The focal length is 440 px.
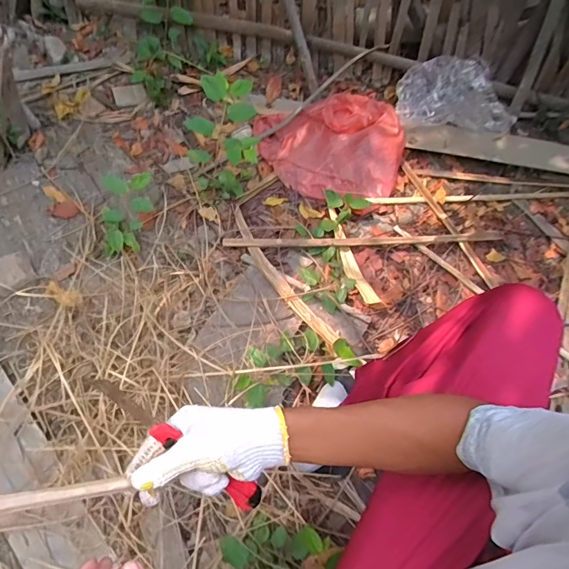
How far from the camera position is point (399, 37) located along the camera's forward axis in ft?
4.08

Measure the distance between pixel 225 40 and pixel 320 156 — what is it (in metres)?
0.50

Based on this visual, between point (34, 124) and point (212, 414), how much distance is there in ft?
3.25

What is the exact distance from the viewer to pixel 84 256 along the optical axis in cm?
93.6

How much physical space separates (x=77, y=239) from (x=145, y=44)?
0.62 meters

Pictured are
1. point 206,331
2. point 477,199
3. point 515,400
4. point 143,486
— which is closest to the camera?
point 143,486

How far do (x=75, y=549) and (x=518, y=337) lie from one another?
0.72m

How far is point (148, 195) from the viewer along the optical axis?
1056 mm

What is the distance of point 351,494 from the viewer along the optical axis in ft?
2.56

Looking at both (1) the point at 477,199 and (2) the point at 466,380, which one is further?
(1) the point at 477,199

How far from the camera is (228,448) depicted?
0.41 meters

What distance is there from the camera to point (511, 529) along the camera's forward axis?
35.1 cm

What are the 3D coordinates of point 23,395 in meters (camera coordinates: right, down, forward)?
(-0.464, 0.197, 0.777)

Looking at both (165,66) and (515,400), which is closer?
(515,400)

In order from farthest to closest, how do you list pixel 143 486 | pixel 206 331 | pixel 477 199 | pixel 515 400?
pixel 477 199, pixel 206 331, pixel 515 400, pixel 143 486

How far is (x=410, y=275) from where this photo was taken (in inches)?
41.28

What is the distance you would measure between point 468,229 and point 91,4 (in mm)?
1246

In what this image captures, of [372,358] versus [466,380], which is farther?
[372,358]

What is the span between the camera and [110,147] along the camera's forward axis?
3.690 ft

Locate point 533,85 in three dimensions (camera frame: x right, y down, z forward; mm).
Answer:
(685, -548, 1204)

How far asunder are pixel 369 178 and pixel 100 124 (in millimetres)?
724

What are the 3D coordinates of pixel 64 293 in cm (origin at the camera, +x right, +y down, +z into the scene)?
(-43.6, 1.9, 86.9)

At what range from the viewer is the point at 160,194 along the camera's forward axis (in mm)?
1061
